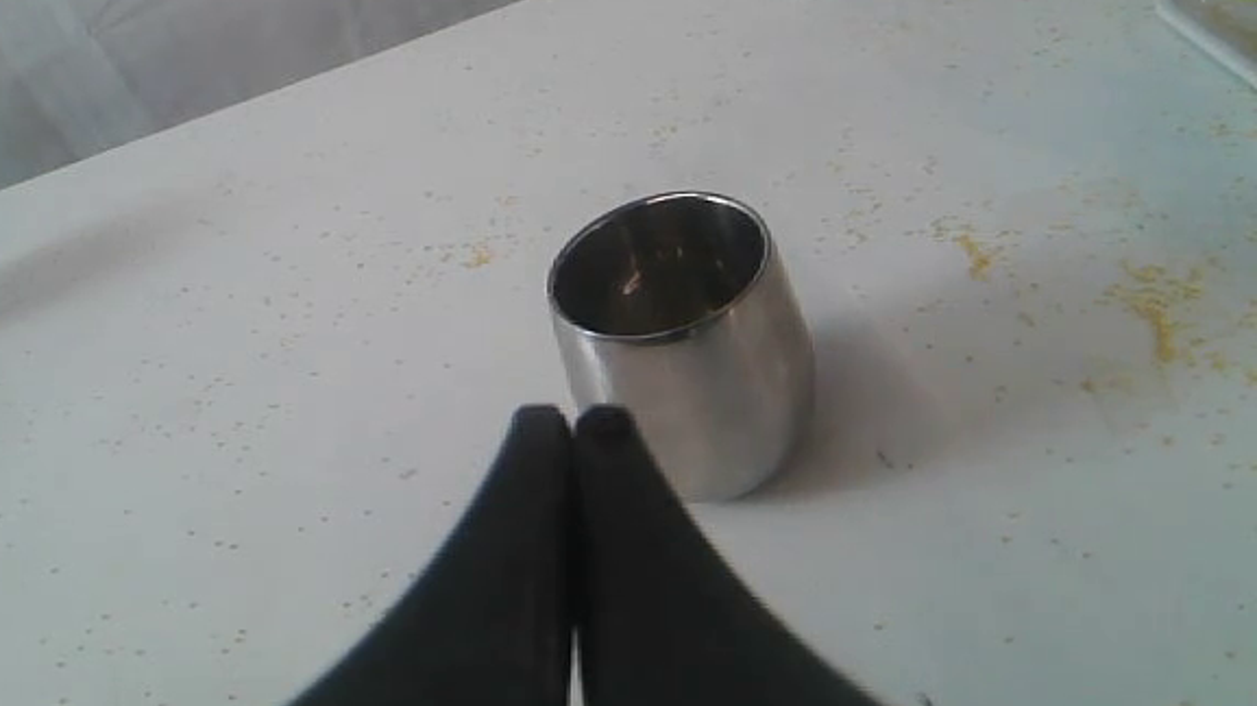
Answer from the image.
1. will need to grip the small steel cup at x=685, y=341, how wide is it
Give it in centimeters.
Probably around 7.3 cm.
